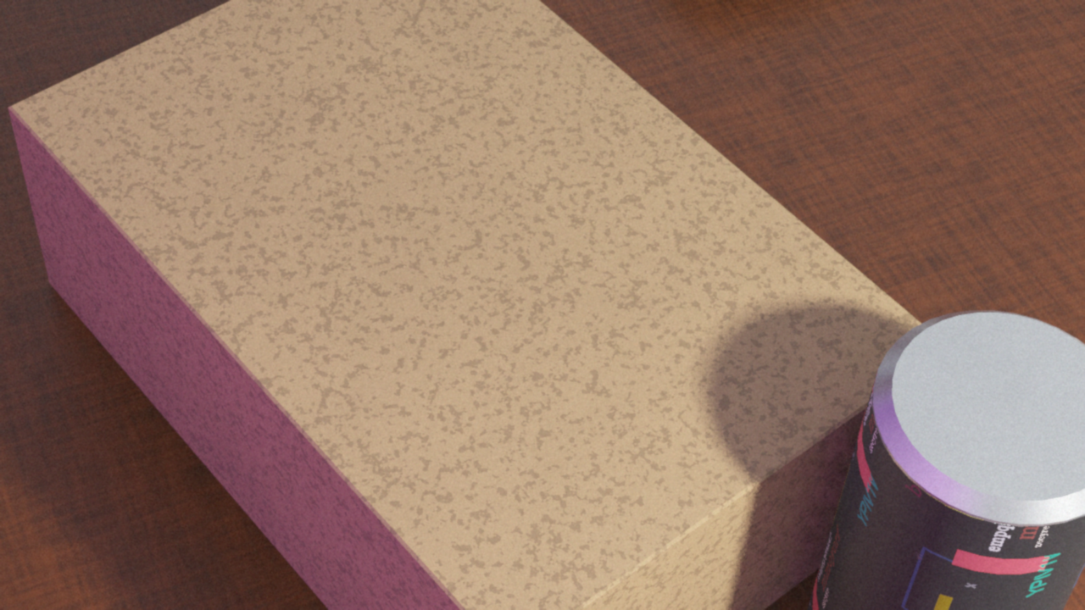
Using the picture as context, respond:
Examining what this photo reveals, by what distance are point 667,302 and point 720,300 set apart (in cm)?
1.5

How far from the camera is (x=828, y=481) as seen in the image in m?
0.543

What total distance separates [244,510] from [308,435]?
0.091 metres

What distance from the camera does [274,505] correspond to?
563 millimetres

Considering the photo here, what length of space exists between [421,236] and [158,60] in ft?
0.357

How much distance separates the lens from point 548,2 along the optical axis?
74.6 centimetres

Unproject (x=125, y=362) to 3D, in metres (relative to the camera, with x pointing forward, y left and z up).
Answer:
(0.618, 0.133, -0.018)

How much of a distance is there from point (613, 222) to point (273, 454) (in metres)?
0.118

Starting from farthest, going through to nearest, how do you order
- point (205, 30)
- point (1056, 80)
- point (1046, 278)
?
1. point (1056, 80)
2. point (1046, 278)
3. point (205, 30)

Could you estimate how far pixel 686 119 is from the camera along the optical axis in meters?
0.709

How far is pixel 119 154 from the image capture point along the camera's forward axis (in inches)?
22.47

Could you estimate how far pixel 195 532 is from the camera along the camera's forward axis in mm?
587

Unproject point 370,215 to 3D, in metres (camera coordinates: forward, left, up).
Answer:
(0.560, 0.050, 0.026)

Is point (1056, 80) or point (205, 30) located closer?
point (205, 30)

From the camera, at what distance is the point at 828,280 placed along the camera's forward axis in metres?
0.552

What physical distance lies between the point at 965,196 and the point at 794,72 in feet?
0.272

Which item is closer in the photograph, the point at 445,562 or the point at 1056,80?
the point at 445,562

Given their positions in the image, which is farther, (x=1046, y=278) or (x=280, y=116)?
(x=1046, y=278)

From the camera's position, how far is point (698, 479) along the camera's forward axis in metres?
0.506

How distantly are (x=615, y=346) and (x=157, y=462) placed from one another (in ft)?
0.528

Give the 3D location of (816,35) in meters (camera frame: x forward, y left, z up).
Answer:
(0.741, -0.105, 0.104)

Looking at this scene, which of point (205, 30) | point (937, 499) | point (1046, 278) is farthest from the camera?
point (1046, 278)

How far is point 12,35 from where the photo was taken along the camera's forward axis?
72.1 centimetres
